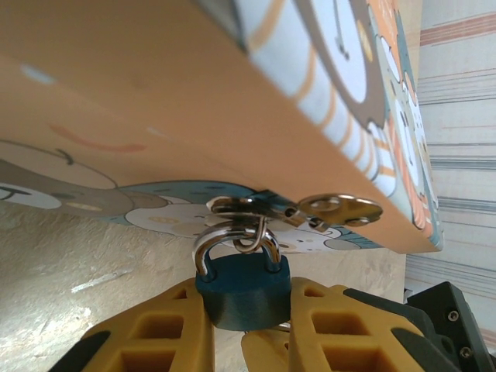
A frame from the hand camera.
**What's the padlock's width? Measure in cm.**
2.6

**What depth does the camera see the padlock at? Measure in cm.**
7.9

